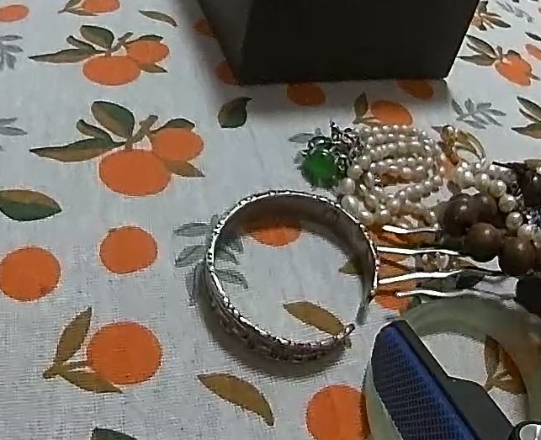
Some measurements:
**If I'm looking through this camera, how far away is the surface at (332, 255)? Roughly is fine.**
19 cm

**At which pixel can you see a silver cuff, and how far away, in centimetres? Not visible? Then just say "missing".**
(289, 277), 18 cm

